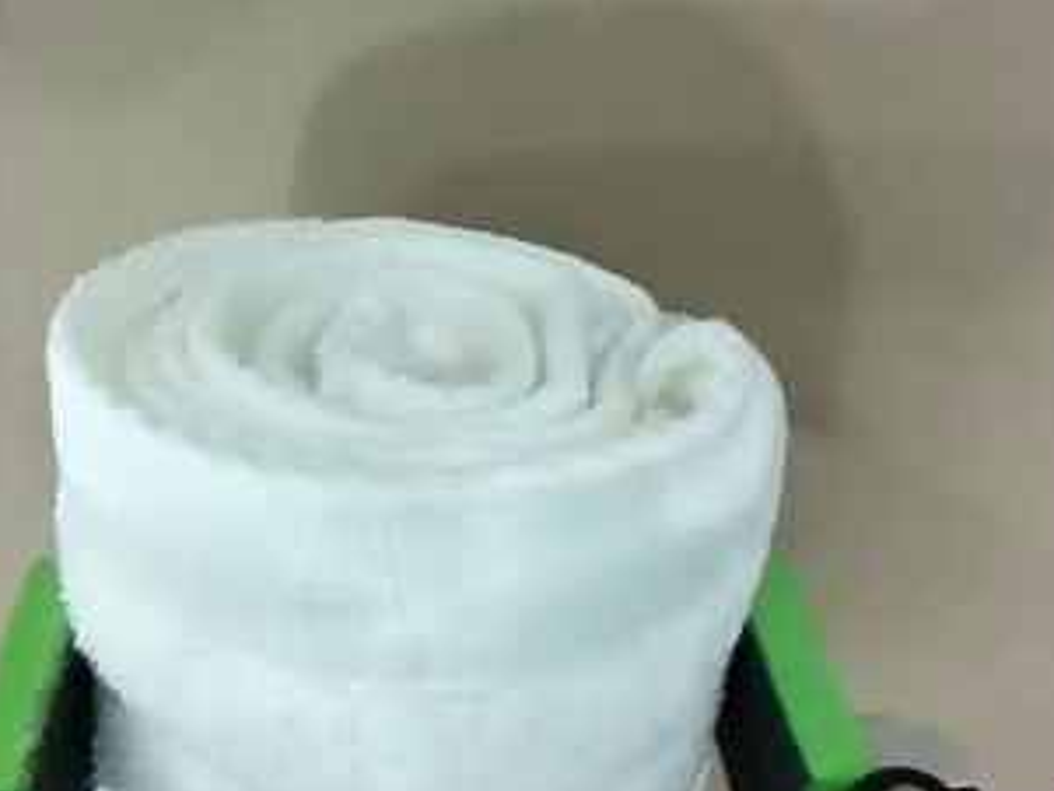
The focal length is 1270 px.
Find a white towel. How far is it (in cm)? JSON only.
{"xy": [421, 505], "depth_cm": 9.6}
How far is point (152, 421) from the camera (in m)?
0.10
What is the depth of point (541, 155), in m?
0.16
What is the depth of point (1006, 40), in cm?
14.0
